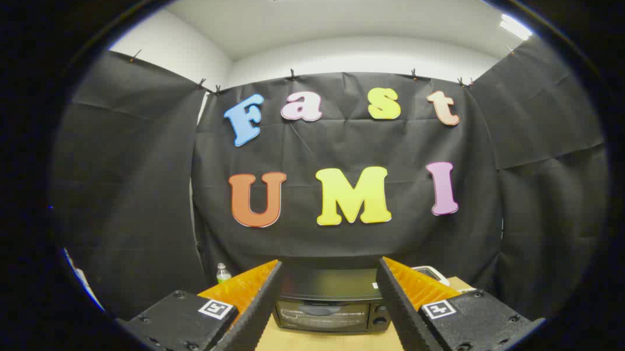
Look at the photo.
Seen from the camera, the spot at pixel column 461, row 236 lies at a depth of 682 mm.
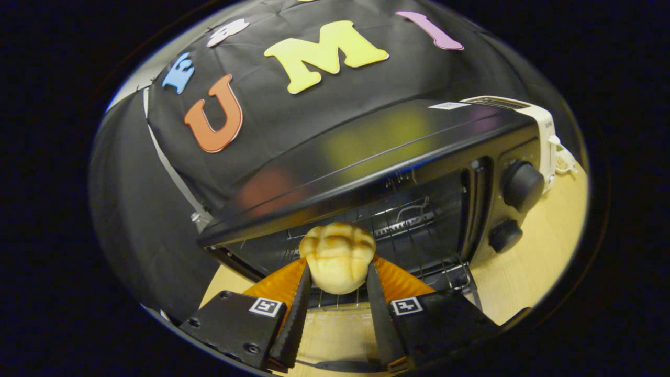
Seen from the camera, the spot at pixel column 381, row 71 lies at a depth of 352 mm.
